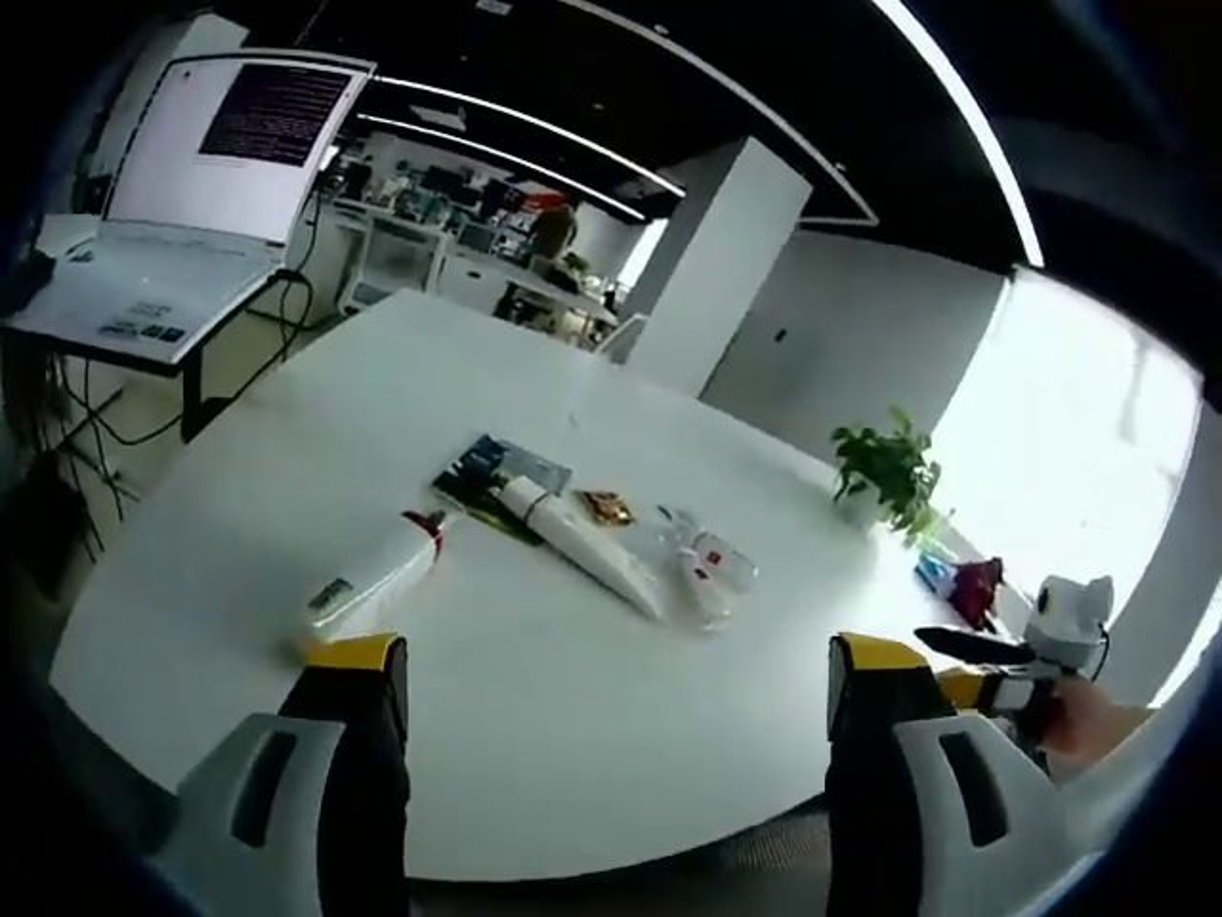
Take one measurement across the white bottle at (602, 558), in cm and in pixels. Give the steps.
Real size ≈ 18.0 cm
Endpoints: (505, 485), (658, 600)
Size in pixels = √((658 − 505)² + (600 − 485)²) = 191 px
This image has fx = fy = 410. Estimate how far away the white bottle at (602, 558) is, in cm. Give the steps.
Depth = focal length × real size / size in pixels = 410 × 18.0 / 191 = 38.6 cm
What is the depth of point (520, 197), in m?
4.182
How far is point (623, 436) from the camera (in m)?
0.714
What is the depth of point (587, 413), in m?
0.733
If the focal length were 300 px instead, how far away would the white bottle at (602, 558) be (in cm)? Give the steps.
Depth = focal length × real size / size in pixels = 300 × 18.0 / 191 = 28.3 cm
